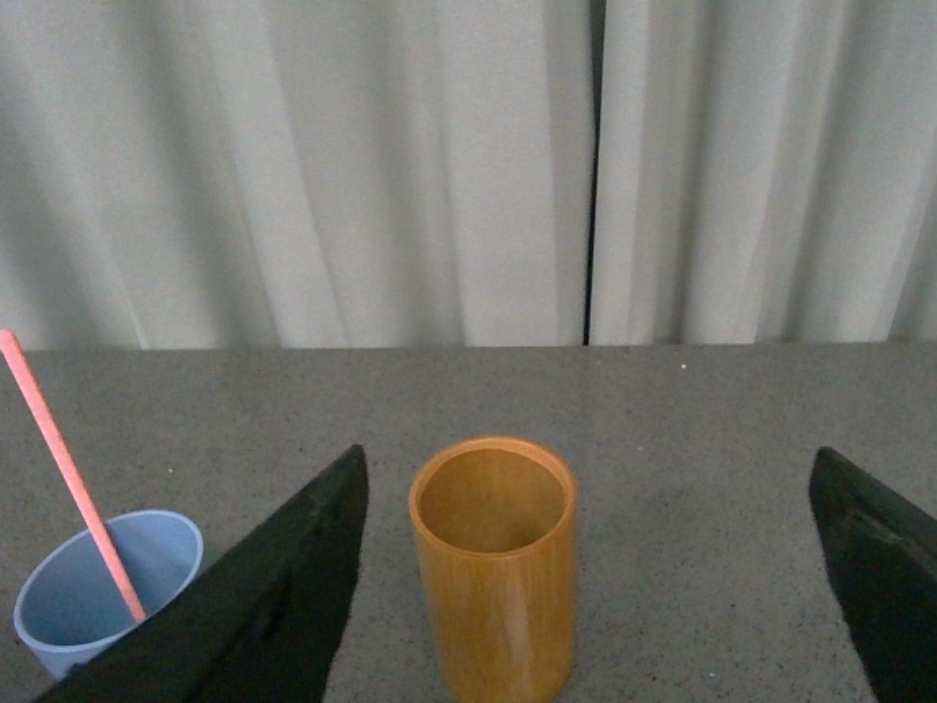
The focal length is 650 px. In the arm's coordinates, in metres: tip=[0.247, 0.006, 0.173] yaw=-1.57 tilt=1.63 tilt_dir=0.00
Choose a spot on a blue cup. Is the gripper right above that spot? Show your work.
Blue cup: pixel (103, 581)
Where the gripper would land: below the image
Offset right in the image ≈ -0.237 m
Offset up in the image ≈ 0.162 m
Image right, in the arm's axes = (cos(yaw), sin(yaw)) = (cos(-1.57), sin(-1.57)) = (0.001, -1.000)
Image up, in the arm's axes = (-sin(yaw), cos(yaw)) = (1.000, 0.001)
Move = offset right × image right + offset up × image up = -0.237 × (0.001, -1.000) + 0.162 × (1.000, 0.001) = (0.162, 0.237) m
Goal = tip + move = (0.247, 0.006) + (0.162, 0.237) = (0.409, 0.243) m
Distance to move = √(0.162² + 0.237²) = 0.287 m
Lined up (within 0.02 m)? 0.287 ≥ 0.02, so no
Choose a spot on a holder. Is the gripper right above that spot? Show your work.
Holder: pixel (493, 564)
Where the gripper would land: below the image
Offset right in the image ≈ -0.027 m
Offset up in the image ≈ 0.126 m
Image right, in the arm's axes = (cos(yaw), sin(yaw)) = (cos(-1.57), sin(-1.57)) = (0.001, -1.000)
Image up, in the arm's axes = (-sin(yaw), cos(yaw)) = (1.000, 0.001)
Move = offset right × image right + offset up × image up = -0.027 × (0.001, -1.000) + 0.126 × (1.000, 0.001) = (0.126, 0.027) m
Goal = tip + move = (0.247, 0.006) + (0.126, 0.027) = (0.373, 0.033) m
Distance to move = √(0.126² + 0.027²) = 0.129 m
Lined up (within 0.02 m)? 0.129 ≥ 0.02, so no
